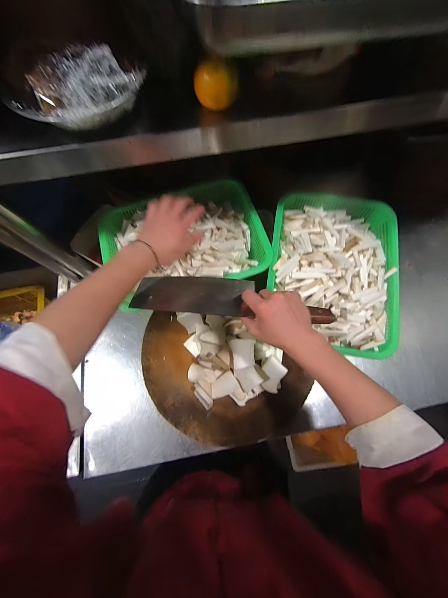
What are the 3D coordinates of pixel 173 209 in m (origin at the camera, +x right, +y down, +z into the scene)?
(-0.089, -0.158, 0.388)

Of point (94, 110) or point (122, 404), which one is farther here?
point (122, 404)

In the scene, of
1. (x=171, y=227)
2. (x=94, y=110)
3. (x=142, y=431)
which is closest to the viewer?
(x=94, y=110)

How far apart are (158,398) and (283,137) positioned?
2.424 feet

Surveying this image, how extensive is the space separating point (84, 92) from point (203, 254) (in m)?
0.29

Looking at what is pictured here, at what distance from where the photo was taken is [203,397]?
47.3 cm

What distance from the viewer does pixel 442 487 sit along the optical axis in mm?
220

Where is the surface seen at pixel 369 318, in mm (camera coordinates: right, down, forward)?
(311, 43, 473)

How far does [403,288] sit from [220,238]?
593mm

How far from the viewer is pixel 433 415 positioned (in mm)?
1280

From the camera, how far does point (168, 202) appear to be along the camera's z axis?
1.284 ft

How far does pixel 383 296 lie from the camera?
0.47 meters

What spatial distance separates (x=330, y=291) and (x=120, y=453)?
62.4cm

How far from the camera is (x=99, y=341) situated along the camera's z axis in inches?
24.56

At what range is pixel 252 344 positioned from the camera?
0.49 meters

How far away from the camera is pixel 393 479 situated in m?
0.25

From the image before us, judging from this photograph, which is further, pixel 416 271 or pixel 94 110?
pixel 416 271

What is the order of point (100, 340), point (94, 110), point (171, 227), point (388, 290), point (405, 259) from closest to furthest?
point (94, 110) → point (171, 227) → point (388, 290) → point (100, 340) → point (405, 259)

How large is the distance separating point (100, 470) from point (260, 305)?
567 mm

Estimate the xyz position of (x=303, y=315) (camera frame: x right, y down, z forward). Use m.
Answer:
(0.118, 0.025, 0.330)

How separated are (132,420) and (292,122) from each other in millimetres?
867

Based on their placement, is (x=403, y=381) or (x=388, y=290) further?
(x=403, y=381)

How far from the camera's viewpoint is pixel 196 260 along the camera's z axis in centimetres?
48.4
